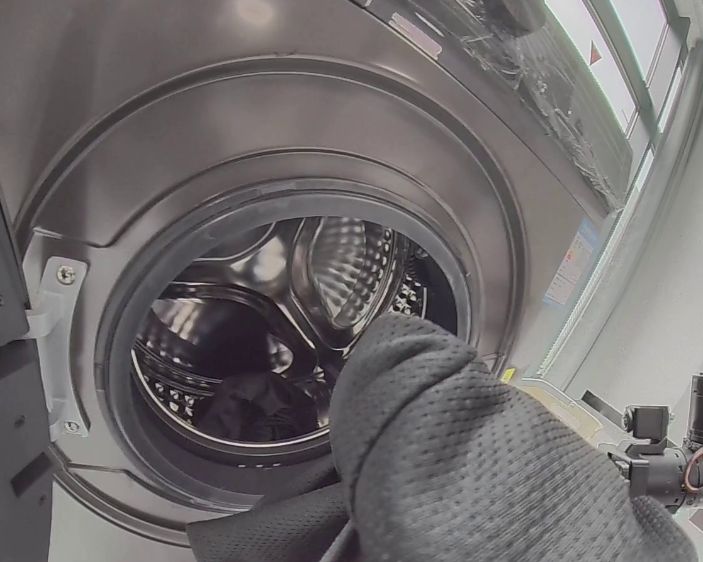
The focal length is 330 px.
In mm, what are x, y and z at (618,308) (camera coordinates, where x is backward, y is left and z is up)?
(-1695, -1734, -155)

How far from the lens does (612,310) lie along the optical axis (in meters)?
1.68

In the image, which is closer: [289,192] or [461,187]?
[289,192]

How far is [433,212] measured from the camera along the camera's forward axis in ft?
0.78

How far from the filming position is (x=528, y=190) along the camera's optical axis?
25.3 centimetres

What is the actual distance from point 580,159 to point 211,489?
1.530 ft

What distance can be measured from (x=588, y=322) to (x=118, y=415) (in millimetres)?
2213

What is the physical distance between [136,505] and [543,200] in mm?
472

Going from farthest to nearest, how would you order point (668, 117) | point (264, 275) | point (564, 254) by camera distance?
point (668, 117) > point (264, 275) > point (564, 254)

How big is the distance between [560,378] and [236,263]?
2079mm

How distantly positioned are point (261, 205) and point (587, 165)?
11.77 inches

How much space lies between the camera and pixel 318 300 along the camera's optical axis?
1.861 feet

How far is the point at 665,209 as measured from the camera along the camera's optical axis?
4.895ft

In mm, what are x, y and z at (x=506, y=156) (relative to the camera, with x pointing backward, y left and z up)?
(-231, -118, 101)

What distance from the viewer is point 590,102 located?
23.9 centimetres

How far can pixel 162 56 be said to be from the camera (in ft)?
0.44

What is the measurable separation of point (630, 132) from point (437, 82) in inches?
85.54

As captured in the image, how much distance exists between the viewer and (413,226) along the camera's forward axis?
0.756ft

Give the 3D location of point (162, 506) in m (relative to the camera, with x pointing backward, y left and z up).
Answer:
(-0.249, 0.187, -0.205)

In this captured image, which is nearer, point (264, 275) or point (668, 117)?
point (264, 275)

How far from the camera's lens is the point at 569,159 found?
25.6 cm

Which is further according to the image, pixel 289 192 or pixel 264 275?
pixel 264 275

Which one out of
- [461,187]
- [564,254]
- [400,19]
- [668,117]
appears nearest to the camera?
[400,19]
